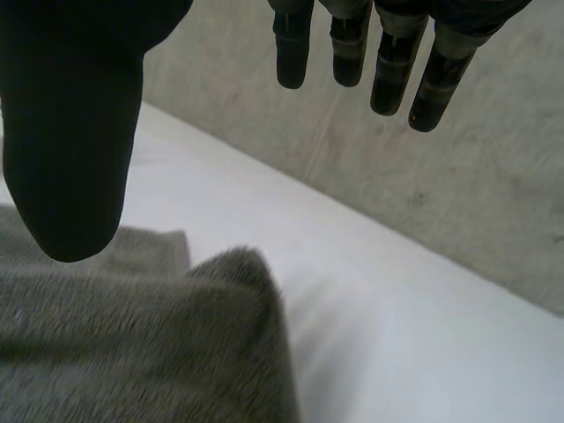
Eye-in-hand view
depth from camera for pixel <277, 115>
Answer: 69.7 cm
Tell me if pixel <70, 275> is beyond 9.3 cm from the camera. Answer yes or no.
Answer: yes
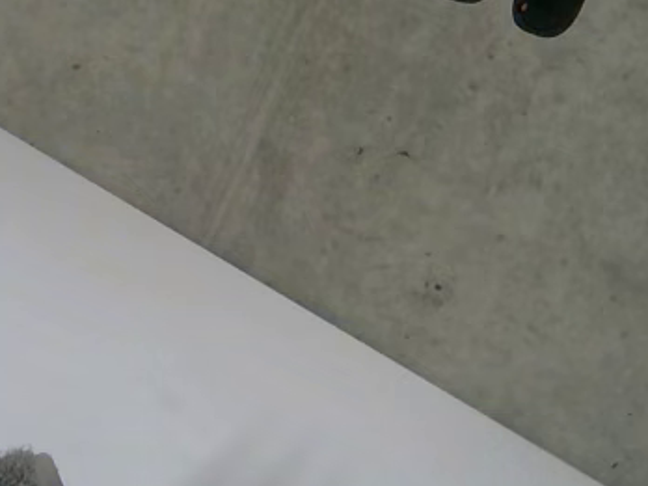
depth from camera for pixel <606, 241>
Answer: 60.2 cm
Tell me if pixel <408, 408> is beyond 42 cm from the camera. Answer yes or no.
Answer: yes
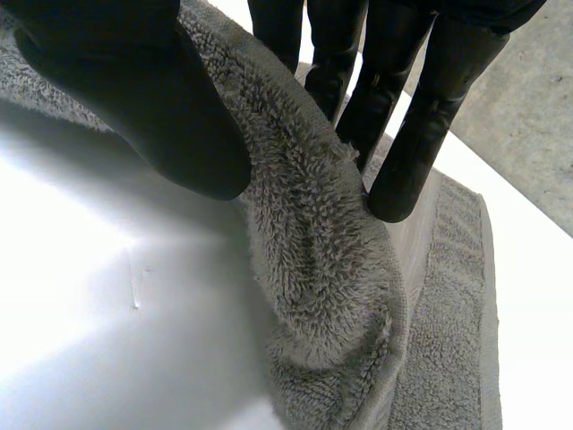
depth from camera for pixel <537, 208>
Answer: 55.7 cm
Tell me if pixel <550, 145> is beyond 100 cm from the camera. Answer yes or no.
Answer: no
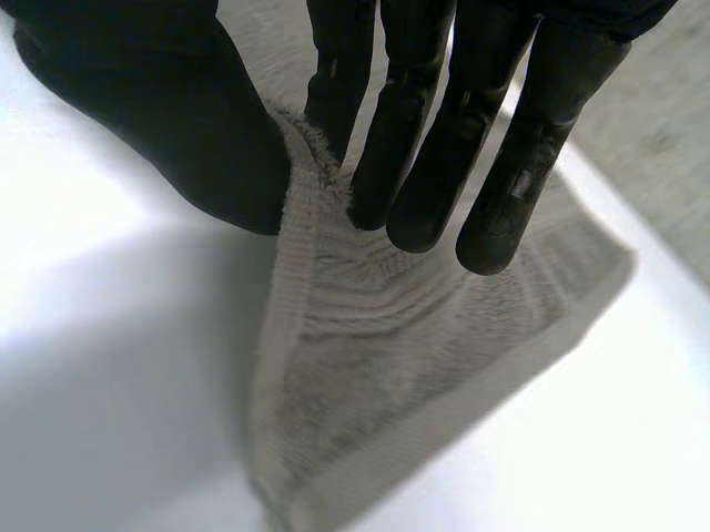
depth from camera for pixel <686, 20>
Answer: 49.2 cm
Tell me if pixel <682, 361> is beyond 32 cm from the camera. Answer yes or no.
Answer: yes
